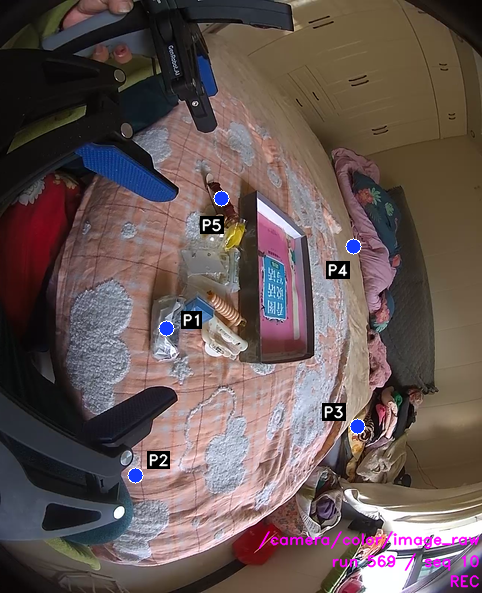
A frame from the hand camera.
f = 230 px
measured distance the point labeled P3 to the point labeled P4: 127.7 cm.
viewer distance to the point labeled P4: 139.1 cm.
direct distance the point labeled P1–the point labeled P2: 19.8 cm.
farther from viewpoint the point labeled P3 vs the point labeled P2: The point labeled P3.
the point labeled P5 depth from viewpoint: 33.2 cm.
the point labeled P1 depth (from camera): 23.9 cm.
